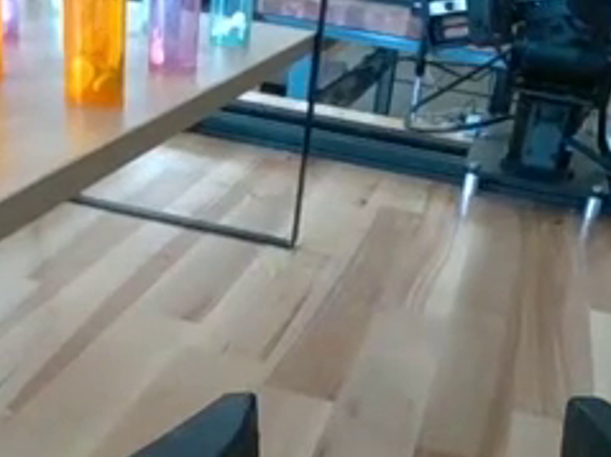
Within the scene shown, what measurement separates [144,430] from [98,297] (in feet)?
0.429

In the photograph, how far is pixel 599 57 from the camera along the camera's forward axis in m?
0.679

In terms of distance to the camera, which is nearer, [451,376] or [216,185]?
[451,376]

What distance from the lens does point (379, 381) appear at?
43.2cm

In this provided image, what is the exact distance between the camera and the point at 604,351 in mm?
486

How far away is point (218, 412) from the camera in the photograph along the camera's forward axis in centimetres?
9.8

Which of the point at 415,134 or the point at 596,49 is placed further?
the point at 415,134

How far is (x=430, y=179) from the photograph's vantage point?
74.0 centimetres

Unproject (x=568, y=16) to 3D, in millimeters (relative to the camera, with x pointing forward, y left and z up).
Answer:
(592, -188, 150)

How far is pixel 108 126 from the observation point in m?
0.300

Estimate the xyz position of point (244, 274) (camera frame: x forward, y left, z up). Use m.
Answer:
(0.533, 0.038, -0.030)

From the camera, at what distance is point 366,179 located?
722mm

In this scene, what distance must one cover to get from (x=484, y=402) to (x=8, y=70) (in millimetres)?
275

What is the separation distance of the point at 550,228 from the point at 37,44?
0.428 metres

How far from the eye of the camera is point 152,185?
2.170 ft

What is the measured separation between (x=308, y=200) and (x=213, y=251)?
0.432 ft

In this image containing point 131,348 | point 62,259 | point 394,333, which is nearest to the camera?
point 131,348

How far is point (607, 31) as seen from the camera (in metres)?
0.578

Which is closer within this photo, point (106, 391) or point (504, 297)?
point (106, 391)

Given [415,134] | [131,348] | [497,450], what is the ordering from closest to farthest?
[497,450]
[131,348]
[415,134]

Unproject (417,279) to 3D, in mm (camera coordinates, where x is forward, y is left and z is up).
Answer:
(551, -76, -35)

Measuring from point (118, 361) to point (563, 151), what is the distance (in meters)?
0.450

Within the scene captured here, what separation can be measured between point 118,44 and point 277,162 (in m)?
0.423
